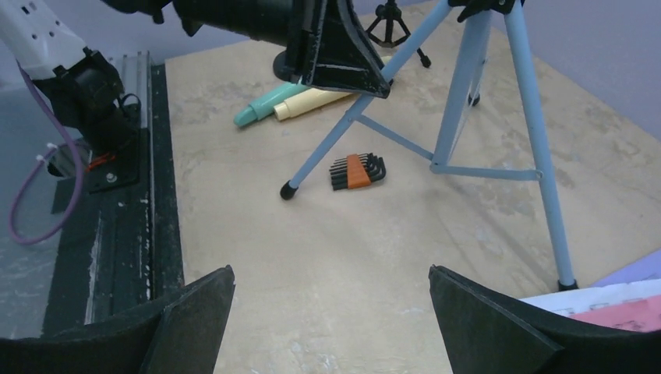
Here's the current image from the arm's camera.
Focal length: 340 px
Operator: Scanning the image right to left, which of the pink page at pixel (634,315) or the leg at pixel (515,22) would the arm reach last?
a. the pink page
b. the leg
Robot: b. the leg
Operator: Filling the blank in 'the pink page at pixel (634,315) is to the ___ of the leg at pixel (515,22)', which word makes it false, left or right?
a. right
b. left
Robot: b. left
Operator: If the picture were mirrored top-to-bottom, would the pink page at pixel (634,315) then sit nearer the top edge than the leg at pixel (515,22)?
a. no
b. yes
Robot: b. yes
